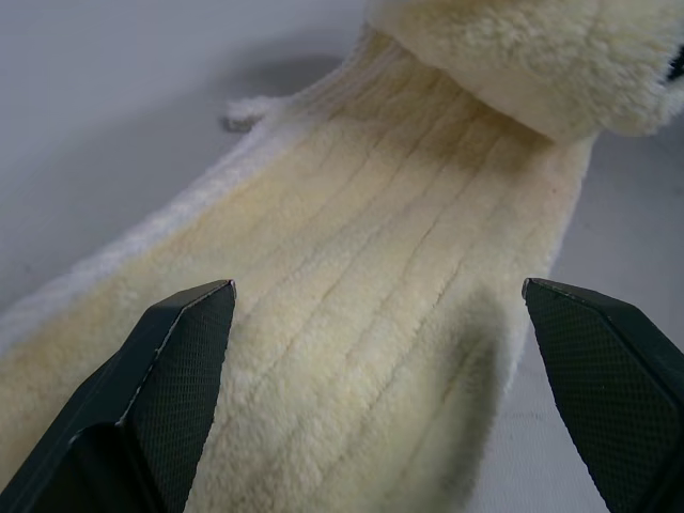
1. Tell me which of the point at 518,157 and the towel at pixel 373,321 is more distant from the lens.
the point at 518,157
2. distance camera the point at 455,199
5.5 in
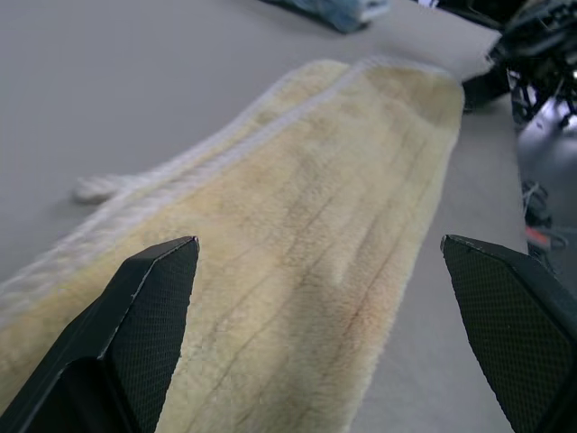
3. Tell me which of the small white tag at pixel 99,187 and the point at 118,288 is more distant from the lens.
the small white tag at pixel 99,187
4. distance camera the point at 32,236
5.2 in
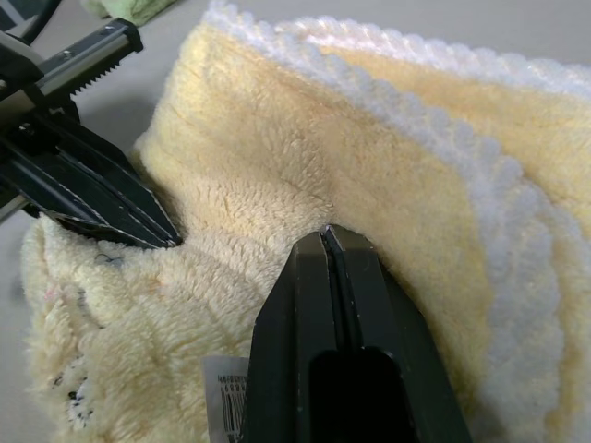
5. distance camera the small white tag at pixel 224,396
2.8 in
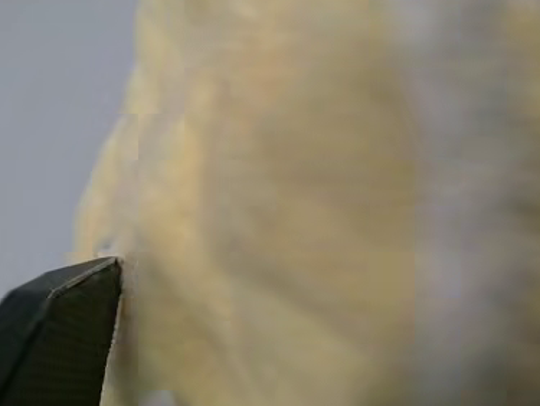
6. distance camera the point at 186,334
3.5 in
